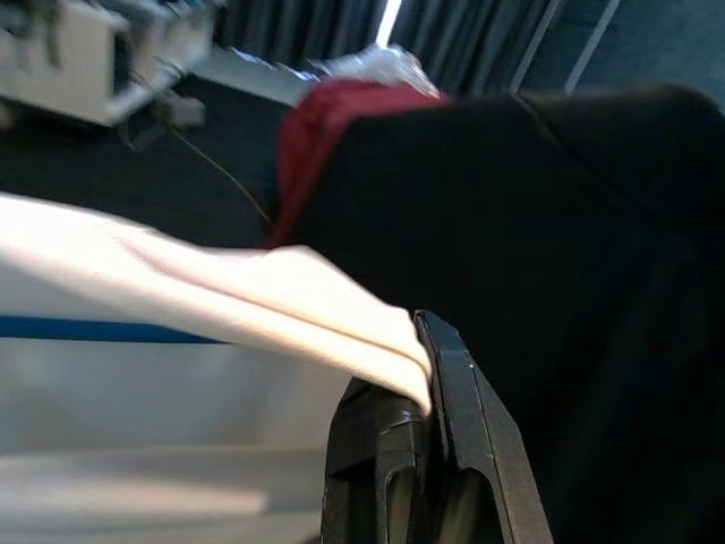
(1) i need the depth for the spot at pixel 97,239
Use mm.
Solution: 77 millimeters
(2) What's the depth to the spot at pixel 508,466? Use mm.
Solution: 64 millimeters
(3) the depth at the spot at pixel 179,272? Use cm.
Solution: 7.4 centimeters
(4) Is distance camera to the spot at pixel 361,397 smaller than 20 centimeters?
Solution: Yes
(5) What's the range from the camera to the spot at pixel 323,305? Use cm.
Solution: 7.8 centimeters
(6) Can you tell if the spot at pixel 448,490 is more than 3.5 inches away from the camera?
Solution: No
